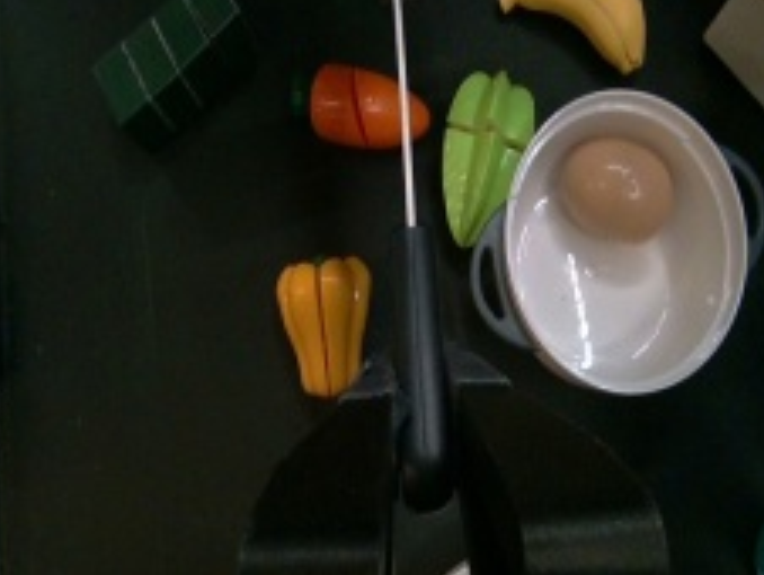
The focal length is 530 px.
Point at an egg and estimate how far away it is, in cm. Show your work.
Pixel: (616, 187)
Endpoints: (559, 191), (671, 191)
Apparent size = 671 - 559 = 112 px
True size: about 5.6 cm
Distance from the camera = focal length * true size / apparent size = 530 * 5.6 / 112 = 26.5 cm
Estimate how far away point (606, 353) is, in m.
0.289
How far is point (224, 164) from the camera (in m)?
0.321
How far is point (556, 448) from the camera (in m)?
0.087
